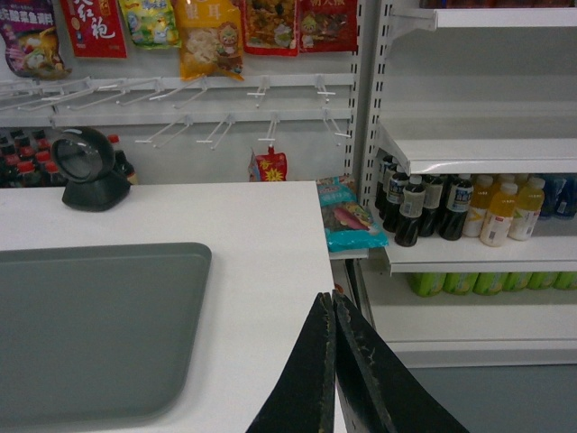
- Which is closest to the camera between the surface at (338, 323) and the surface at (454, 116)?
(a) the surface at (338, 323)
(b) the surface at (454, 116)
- a
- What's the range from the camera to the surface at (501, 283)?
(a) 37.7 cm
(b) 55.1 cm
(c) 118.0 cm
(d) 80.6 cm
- c
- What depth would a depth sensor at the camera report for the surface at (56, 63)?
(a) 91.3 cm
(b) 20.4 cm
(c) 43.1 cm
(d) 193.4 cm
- a
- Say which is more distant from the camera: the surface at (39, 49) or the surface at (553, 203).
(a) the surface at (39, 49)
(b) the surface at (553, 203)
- b
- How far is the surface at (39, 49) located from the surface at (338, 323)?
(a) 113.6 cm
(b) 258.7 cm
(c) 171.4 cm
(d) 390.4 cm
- a
